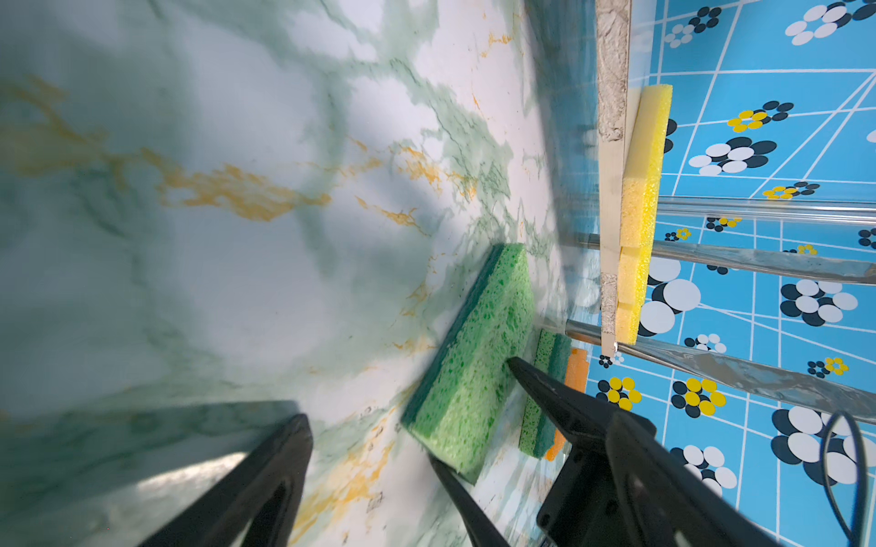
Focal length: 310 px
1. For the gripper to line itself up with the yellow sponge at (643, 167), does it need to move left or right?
right
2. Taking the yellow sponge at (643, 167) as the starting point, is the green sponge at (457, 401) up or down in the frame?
down
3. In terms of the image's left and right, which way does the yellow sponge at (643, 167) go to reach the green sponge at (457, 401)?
left
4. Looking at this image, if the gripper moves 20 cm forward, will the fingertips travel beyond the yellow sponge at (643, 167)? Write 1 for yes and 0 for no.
1
